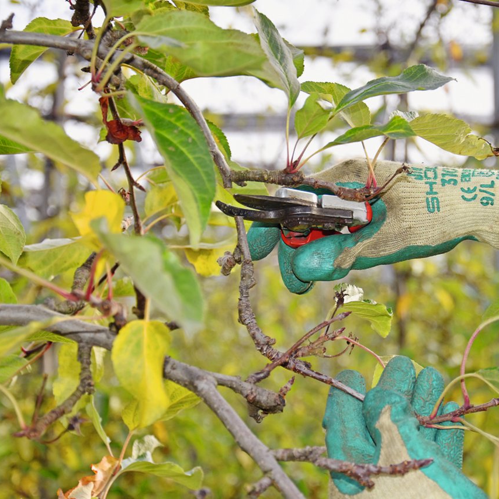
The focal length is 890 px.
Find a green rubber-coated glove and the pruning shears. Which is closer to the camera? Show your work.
Green rubber-coated glove: pixel (407, 220), depth ≈ 75.3 cm
Pruning shears: pixel (302, 214), depth ≈ 63.8 cm
Comparison: 63.8 < 75.3
Closer to the camera: pruning shears
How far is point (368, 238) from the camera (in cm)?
74.9
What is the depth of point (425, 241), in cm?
76.3
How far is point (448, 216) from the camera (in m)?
0.760
